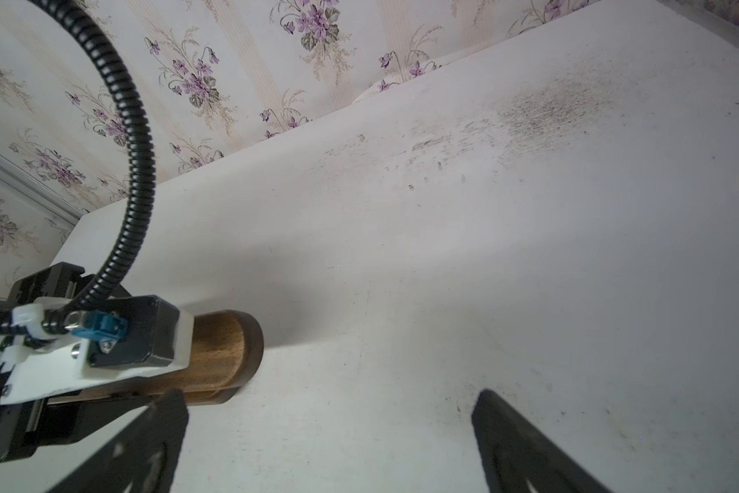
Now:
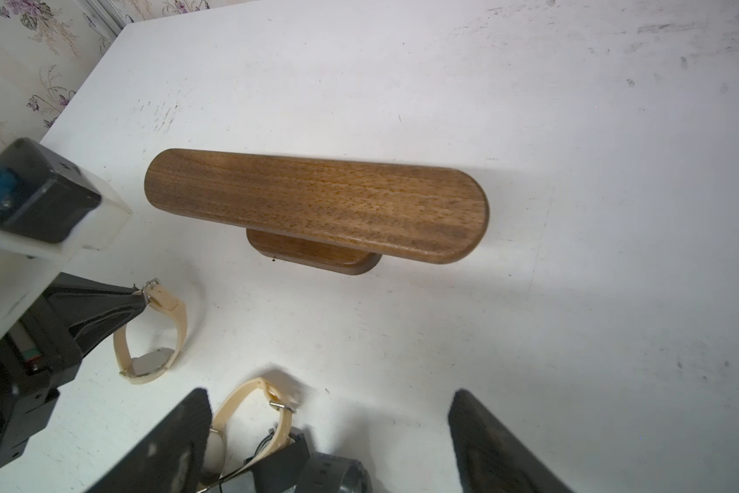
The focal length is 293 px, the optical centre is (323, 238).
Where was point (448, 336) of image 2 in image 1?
[304, 436]
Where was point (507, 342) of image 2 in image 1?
[345, 427]
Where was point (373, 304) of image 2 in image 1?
[251, 421]
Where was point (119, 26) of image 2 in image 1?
[76, 218]
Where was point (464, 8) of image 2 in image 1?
[310, 155]
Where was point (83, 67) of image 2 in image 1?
[46, 259]
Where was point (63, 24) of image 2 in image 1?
[27, 232]
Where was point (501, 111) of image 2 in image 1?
[335, 228]
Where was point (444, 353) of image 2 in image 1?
[302, 453]
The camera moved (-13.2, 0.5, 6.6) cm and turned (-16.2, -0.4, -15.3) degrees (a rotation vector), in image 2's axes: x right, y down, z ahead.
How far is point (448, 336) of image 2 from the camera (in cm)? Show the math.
In image 1: (304, 436)
Lens distortion: small, but non-square pixels can throw off triangulation
Estimated depth ≈ 20.7 cm
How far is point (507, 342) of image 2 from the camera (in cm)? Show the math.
In image 1: (345, 427)
Lens distortion: small, but non-square pixels can throw off triangulation
Estimated depth ≈ 19.6 cm
